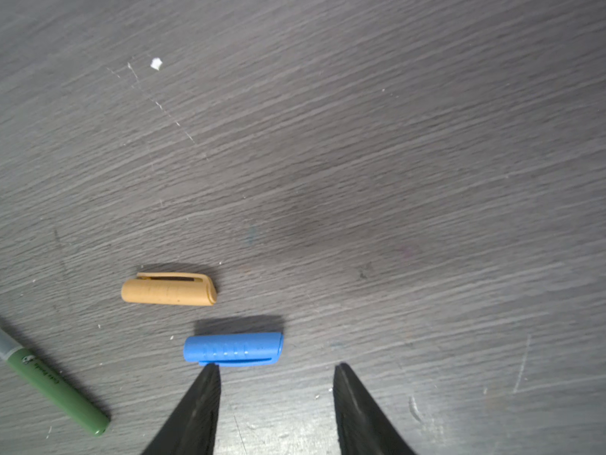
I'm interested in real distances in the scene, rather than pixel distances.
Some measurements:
dist the point at 577,81 to the point at 330,298 = 158 millimeters.
distance the point at 5,101 to the point at 239,318 = 228 millimeters.
the point at 419,87 depth estimate = 145 millimeters.
depth at the point at 5,101 = 167 millimeters.
lens-to-point at 577,81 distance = 140 millimeters.
